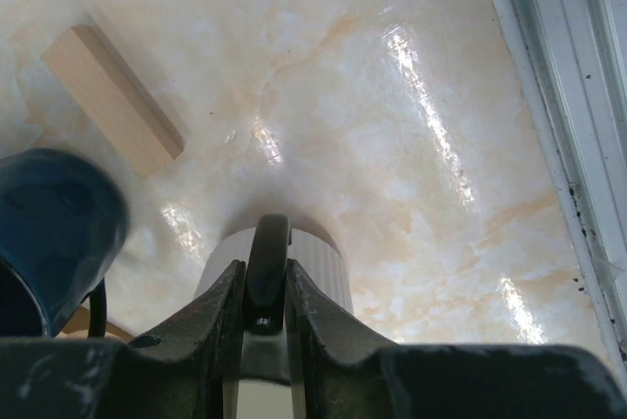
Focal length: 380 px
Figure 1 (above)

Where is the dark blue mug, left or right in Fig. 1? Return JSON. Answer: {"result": "left"}
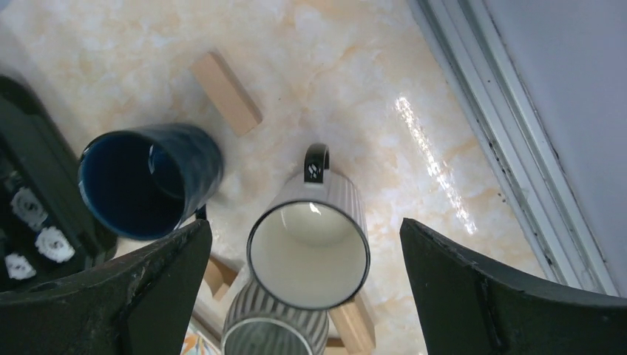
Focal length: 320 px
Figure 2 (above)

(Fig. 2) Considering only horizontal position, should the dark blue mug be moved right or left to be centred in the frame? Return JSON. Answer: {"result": "right"}
